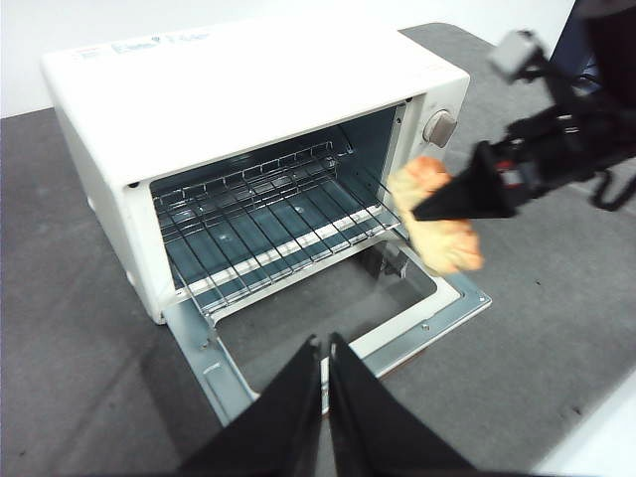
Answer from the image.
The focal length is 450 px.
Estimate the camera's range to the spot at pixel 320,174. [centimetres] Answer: about 57.6 centimetres
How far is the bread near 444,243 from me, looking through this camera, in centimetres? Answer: about 39.4 centimetres
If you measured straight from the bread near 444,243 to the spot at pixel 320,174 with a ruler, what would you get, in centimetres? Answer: about 23.0 centimetres
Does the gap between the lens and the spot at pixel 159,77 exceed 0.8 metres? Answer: no
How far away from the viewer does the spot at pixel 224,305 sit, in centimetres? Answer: about 42.7 centimetres
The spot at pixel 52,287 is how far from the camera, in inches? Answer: about 18.5 inches
